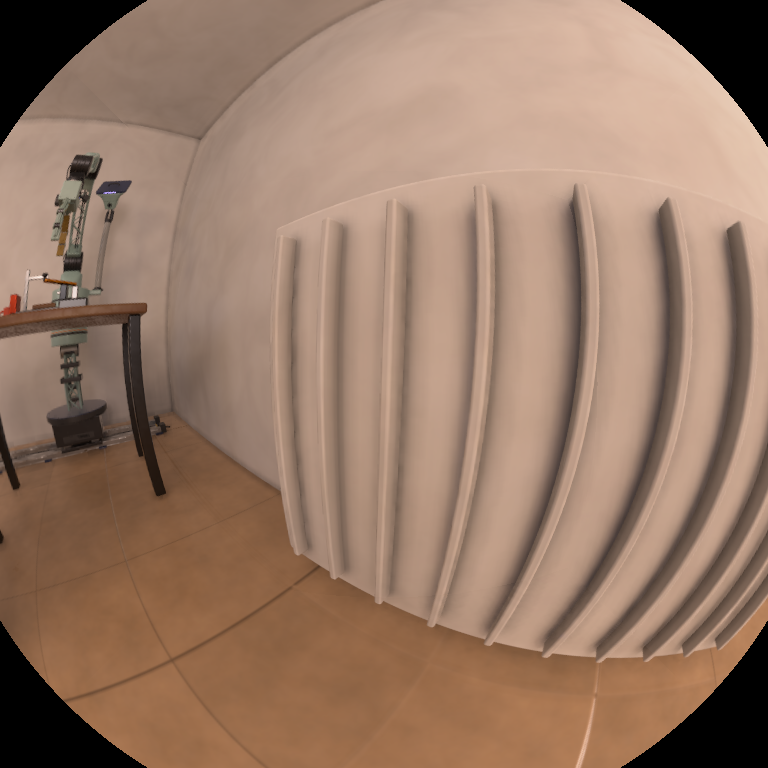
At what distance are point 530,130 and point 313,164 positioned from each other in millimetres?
701

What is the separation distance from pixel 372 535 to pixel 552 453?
0.353 meters

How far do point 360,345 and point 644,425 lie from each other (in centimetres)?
41.2

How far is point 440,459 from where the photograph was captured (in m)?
0.367

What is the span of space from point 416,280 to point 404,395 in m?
0.161

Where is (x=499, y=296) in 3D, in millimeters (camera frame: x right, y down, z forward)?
(139, -105, 295)

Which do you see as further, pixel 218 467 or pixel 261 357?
pixel 218 467

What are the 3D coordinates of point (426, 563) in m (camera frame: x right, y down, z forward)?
(0.075, 0.317, 0.404)

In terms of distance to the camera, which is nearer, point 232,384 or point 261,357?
point 261,357

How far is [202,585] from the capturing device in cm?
47.5

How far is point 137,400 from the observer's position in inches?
28.53

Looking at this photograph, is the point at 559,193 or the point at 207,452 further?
the point at 207,452

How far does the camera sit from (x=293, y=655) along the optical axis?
348 millimetres

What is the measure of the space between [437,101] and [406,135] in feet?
0.509

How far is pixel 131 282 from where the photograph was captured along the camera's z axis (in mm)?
1393

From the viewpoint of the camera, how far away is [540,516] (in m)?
0.295

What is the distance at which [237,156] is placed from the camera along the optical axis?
0.995 m

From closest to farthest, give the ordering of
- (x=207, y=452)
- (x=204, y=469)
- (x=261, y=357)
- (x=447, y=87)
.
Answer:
(x=447, y=87) → (x=261, y=357) → (x=204, y=469) → (x=207, y=452)

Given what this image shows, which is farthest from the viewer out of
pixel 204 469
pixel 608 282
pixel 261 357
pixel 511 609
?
pixel 204 469

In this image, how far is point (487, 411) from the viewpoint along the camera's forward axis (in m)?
0.323

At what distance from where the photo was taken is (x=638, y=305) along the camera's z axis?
0.665ft

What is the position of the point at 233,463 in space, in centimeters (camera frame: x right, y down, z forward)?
(-76.8, 40.6, 120.1)

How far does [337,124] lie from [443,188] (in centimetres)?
75.7
